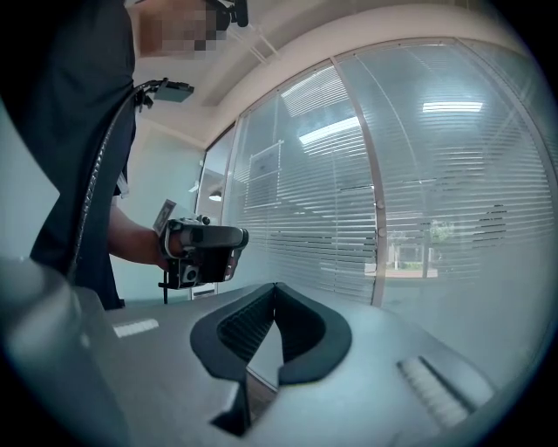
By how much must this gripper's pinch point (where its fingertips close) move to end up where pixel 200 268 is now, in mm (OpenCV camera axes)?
(-138, 35, 111)

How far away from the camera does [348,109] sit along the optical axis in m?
0.515

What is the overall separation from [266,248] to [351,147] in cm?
67.5

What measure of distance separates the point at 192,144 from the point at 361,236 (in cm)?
237.3

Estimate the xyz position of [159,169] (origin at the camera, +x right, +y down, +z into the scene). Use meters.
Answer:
(-1.586, -0.690, 1.351)

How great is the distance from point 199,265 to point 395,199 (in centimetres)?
59.9

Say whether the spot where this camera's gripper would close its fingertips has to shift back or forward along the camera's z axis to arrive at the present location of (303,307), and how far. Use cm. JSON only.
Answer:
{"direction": "back", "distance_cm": 3.3}

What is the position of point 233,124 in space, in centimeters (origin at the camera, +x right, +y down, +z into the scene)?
(-54.5, -118.1, 135.2)

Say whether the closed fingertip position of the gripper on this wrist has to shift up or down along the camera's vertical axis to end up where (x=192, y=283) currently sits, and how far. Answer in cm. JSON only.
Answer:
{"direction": "down", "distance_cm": 6.3}

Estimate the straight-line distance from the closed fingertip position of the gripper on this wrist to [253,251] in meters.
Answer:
0.731

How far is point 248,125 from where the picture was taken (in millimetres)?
1083

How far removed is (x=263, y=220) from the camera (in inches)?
31.12

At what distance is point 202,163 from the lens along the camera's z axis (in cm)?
176.6

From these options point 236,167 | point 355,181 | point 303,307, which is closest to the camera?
point 303,307

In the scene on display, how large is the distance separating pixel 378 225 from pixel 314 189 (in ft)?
1.068

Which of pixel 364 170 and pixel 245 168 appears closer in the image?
pixel 364 170

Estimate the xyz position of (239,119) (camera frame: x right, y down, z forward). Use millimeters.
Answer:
(-428, -1131, 1217)

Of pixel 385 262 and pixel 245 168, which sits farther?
pixel 245 168

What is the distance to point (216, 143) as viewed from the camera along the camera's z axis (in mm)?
1644

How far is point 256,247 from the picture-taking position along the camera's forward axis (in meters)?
0.793

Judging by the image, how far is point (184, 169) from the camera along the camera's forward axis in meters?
1.585

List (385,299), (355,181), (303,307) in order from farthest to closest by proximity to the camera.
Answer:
(355,181), (385,299), (303,307)

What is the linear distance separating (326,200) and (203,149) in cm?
210.5

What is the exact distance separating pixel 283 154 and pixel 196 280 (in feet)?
2.546

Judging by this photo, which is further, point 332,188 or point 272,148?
point 272,148

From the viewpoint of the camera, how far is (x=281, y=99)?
85.3 centimetres

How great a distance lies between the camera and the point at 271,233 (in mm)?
738
